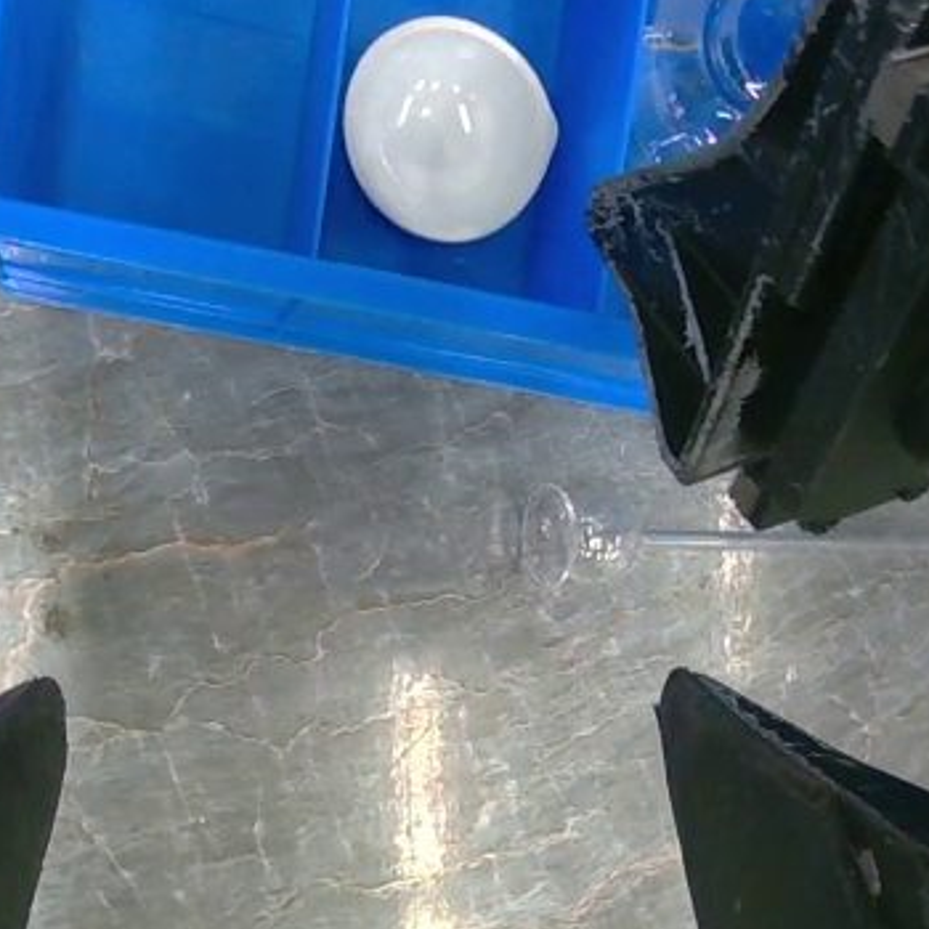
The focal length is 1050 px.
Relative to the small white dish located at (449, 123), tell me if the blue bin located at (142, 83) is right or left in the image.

left

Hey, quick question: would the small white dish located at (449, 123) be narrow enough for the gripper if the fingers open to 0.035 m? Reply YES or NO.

NO

